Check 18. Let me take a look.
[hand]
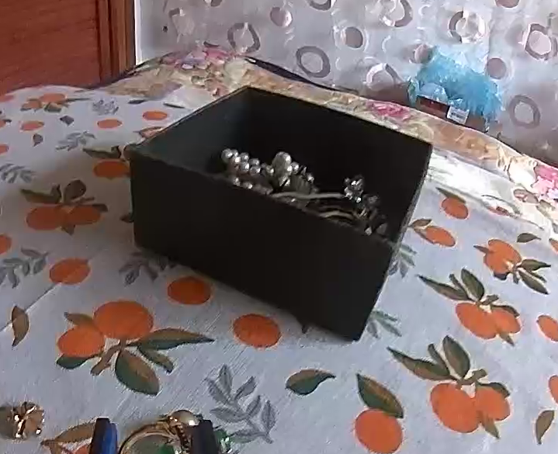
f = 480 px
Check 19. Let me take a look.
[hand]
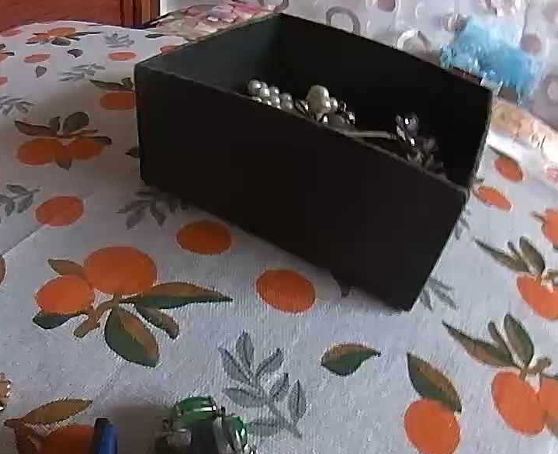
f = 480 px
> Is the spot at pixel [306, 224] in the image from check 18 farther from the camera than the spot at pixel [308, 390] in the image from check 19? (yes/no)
Yes
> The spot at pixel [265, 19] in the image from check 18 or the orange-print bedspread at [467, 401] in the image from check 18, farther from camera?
The spot at pixel [265, 19] in the image from check 18
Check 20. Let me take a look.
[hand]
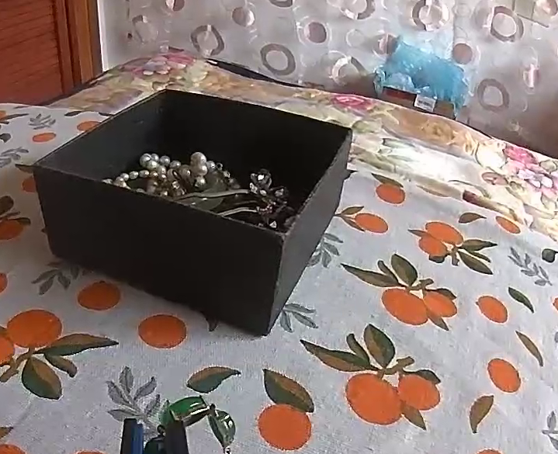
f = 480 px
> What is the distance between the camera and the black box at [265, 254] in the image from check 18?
8.4in
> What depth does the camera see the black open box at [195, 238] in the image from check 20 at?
7.6in
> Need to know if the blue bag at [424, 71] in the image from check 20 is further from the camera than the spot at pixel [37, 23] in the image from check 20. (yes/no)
Yes
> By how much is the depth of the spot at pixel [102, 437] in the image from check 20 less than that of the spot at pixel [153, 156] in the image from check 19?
1.5in
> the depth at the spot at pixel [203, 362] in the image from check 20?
7.7in
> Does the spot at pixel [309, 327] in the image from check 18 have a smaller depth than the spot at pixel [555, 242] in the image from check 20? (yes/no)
Yes
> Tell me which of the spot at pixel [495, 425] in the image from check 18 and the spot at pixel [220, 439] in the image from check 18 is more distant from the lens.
The spot at pixel [495, 425] in the image from check 18
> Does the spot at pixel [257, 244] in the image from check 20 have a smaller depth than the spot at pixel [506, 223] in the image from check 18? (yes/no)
Yes
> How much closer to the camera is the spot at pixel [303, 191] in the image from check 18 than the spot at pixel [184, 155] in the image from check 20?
1.7in
